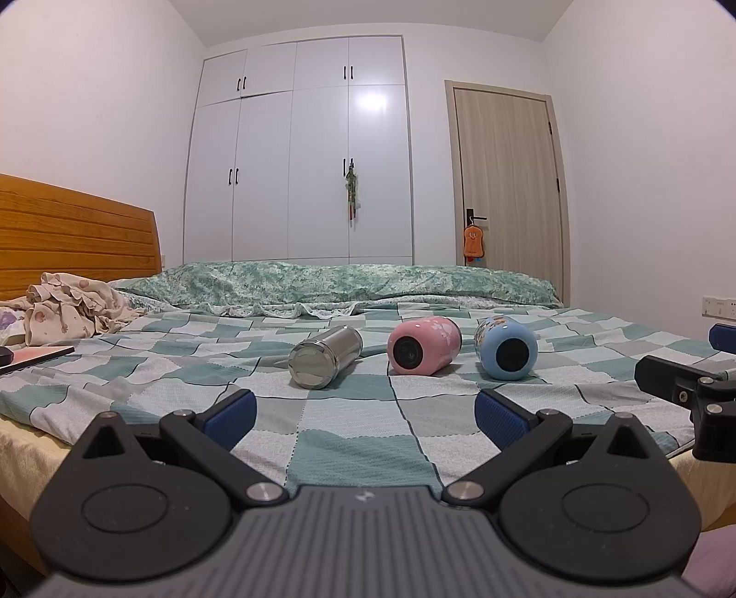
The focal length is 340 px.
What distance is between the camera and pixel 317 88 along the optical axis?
222.8 centimetres

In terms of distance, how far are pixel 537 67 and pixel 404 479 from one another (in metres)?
3.265

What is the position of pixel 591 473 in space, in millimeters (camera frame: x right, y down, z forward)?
(48, 36, 56)

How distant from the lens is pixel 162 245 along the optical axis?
206.5 cm

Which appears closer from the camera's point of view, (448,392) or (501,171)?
(448,392)

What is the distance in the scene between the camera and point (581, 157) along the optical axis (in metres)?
2.002

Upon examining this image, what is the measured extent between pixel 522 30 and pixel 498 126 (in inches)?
44.05

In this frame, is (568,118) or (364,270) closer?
(364,270)

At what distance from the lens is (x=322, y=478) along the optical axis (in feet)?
0.675

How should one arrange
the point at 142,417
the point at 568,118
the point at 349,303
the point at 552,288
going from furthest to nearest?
the point at 568,118
the point at 552,288
the point at 349,303
the point at 142,417

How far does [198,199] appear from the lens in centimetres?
232.2

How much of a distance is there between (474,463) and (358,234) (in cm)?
218.2

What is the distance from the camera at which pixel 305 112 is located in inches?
88.48

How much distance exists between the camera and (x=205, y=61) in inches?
87.14

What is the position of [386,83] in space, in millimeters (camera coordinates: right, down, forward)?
(142, -1705, 2214)

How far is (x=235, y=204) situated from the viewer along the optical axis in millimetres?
2319

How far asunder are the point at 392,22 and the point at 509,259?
2213mm

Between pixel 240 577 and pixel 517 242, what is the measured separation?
2565mm

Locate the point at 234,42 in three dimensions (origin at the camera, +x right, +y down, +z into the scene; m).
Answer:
(-1.180, -2.343, 2.198)

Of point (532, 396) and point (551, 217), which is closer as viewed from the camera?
point (532, 396)

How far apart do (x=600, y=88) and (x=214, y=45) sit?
315.9 centimetres

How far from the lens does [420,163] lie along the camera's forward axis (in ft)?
7.426

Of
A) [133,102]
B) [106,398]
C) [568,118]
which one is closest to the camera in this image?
[106,398]
